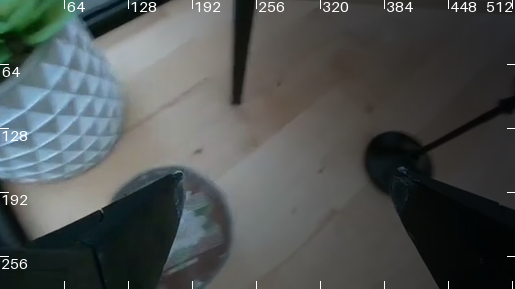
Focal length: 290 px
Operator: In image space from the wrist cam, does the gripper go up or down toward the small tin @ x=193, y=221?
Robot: Pointing the TCP at the small tin @ x=193, y=221 means moving it in the image down.
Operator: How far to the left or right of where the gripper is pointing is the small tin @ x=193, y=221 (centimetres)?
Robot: In the left-right direction, the small tin @ x=193, y=221 is displaced from the claw by 6.7 centimetres left.
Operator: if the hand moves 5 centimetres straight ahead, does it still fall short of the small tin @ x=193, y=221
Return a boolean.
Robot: true
